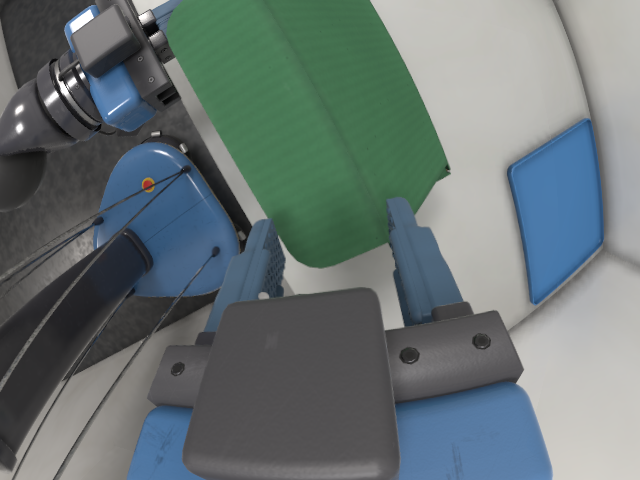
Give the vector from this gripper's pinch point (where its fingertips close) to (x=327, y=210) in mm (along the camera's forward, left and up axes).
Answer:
(26, 2, 13)

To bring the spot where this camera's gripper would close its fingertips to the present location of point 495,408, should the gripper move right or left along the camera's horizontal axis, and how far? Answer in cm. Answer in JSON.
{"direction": "right", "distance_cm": 2.8}

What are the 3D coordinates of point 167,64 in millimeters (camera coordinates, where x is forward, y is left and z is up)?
(269, 169, 195)

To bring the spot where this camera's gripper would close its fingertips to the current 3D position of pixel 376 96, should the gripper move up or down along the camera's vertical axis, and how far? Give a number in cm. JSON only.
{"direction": "up", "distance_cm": 9.7}

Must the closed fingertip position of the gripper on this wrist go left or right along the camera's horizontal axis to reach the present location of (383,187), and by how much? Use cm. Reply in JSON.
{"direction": "right", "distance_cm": 3.4}

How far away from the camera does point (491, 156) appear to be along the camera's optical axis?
0.359 m

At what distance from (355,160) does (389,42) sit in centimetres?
14.7

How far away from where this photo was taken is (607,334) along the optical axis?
332 mm

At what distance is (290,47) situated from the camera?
145 mm

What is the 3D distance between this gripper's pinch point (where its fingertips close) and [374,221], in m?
0.039

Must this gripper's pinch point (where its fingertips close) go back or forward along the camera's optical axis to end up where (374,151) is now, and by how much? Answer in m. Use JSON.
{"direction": "forward", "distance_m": 0.029}

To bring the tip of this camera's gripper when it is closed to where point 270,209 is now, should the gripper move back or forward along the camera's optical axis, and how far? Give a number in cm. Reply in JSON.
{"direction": "forward", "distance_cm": 2.8}

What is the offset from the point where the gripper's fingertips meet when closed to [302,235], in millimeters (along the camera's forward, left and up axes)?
(34, 18, -2)

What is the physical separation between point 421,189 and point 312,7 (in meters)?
0.157

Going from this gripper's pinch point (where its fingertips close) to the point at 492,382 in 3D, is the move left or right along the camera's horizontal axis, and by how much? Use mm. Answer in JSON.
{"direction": "right", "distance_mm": 31}

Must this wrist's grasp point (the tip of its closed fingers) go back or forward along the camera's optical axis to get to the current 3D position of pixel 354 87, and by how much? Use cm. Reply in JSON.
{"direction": "forward", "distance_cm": 2.2}

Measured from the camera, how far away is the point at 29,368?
0.320 meters

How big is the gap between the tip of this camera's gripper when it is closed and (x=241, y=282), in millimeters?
61

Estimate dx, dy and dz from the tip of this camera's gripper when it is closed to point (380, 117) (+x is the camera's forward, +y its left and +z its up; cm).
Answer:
(3.9, -3.5, 8.1)

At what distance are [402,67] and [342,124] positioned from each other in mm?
128
